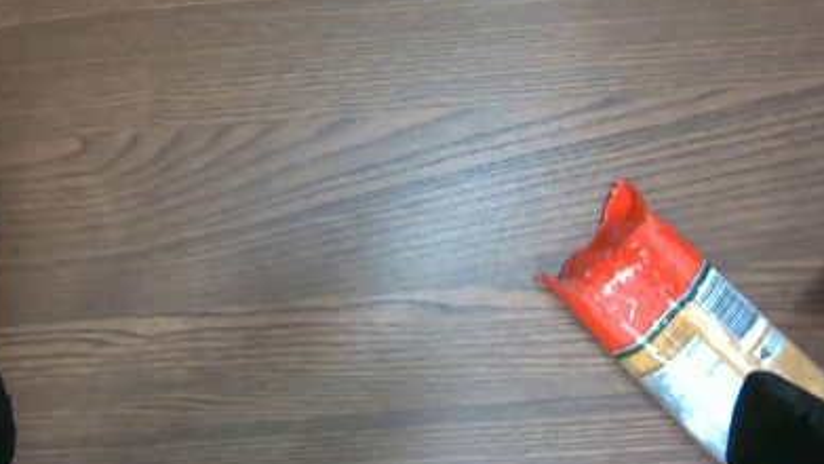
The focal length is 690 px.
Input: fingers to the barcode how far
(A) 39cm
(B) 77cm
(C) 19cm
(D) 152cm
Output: A
